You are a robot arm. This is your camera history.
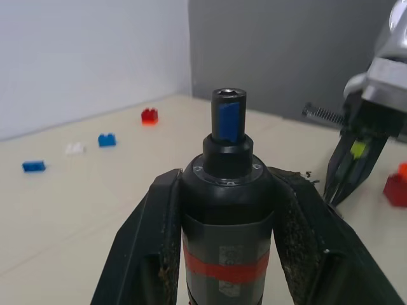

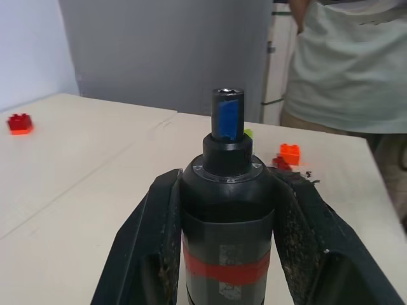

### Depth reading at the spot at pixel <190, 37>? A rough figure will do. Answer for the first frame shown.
About 86 cm.

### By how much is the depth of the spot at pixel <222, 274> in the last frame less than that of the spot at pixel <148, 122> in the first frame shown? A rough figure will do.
52 cm.

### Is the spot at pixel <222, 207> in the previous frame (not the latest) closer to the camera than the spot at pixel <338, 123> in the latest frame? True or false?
True.

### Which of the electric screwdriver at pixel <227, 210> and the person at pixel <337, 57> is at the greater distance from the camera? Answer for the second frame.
The person.

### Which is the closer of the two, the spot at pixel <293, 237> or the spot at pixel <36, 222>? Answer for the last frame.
The spot at pixel <293, 237>.

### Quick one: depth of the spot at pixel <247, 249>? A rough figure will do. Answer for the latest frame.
About 8 cm.

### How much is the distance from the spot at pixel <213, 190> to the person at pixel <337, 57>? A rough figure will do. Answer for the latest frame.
About 70 cm.

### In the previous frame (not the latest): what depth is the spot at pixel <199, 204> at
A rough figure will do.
About 8 cm.

